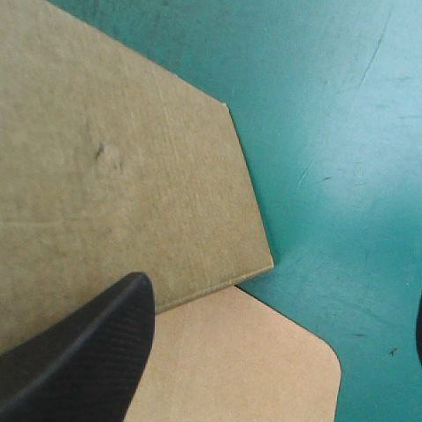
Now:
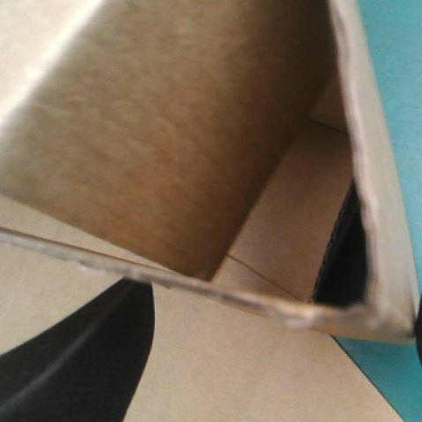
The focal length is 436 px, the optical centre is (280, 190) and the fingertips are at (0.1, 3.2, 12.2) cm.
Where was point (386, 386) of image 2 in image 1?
[274, 300]
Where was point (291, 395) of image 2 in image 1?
[209, 336]
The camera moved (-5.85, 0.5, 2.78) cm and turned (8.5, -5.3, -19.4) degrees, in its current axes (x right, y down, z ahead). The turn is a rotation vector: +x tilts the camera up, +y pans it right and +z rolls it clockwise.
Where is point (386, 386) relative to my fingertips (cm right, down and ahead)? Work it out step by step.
In image 1: (274, 300)
Lens distortion: small
Corrected for the turn = (274, 300) rotated by (-8.5, 5.3, 19.4) degrees = (265, 369)
Shift in x = 265 - 386 = -121 px
Pixels from centre = 265 - 280 = -15 px
Depth = (focal length * move right - pixels from centre * move ahead) / shift = (436 * (-5.85) - (-15) * 2.78) / (-121) = (-2550.6 - (-41.7)) / (-121) = -2508.9 / (-121) = 20.7 cm
Right of the camera ~ 4.9 cm
Down from the camera ~ 9.2 cm
From the fingertips = (right, down, depth) - fingertips = (4.9, 9.2, 20.7) - (0.1, 3.2, 12.2) = (4.8, 6.0, 8.5) cm
If I closed now, would that point be between the fingertips? no
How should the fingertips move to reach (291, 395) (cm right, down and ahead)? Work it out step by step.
In image 1: (209, 336)
Lens distortion: small
Corrected for the turn = (209, 336) rotated by (-8.5, 5.3, 19.4) degrees = (189, 381)
Shift in x = 189 - 291 = -102 px
Pixels from centre = 189 - 280 = -91 px
Depth = (focal length * move right - pixels from centre * move ahead) / shift = (436 * (-5.85) - (-91) * 2.78) / (-102) = (-2550.6 - (-252.98)) / (-102) = -2297.62 / (-102) = 22.5 cm
Right of the camera ~ 0.5 cm
Down from the camera ~ 10.4 cm
From the fingertips = (right, down, depth) - fingertips = (0.5, 10.4, 22.5) - (0.1, 3.2, 12.2) = (0.4, 7.2, 10.3) cm
If I closed now, would that point be between the fingertips? no
